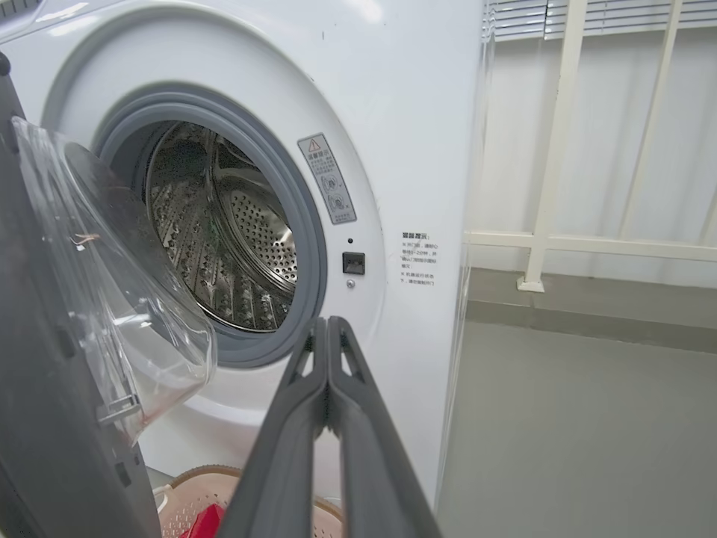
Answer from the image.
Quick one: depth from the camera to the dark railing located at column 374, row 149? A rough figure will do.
I can't answer that: there isn't a dark railing in the photo.
